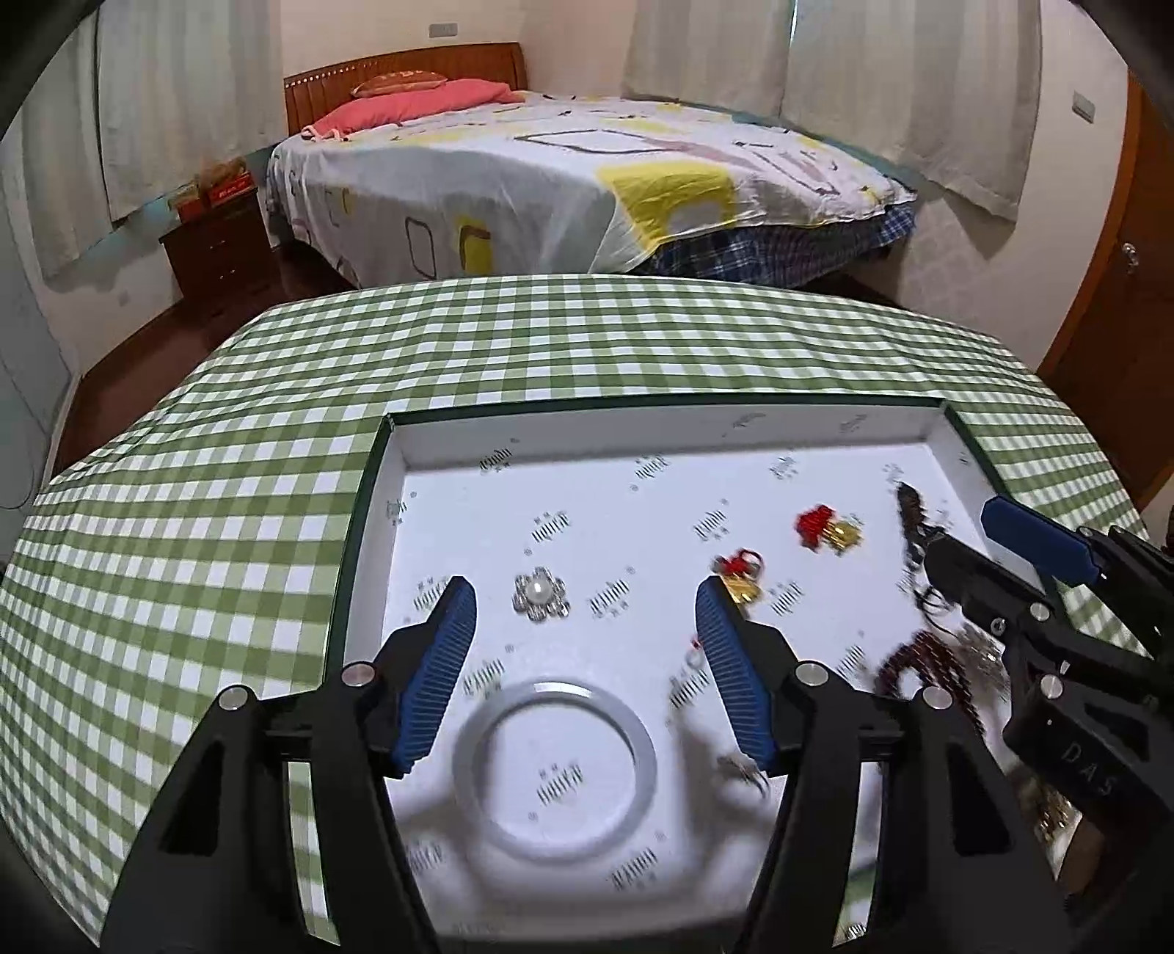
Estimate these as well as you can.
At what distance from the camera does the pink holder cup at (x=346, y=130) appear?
Not in this picture.
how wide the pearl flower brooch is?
Roughly 2.1 cm.
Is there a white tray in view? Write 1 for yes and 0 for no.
1
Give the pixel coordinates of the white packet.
Not in this picture.
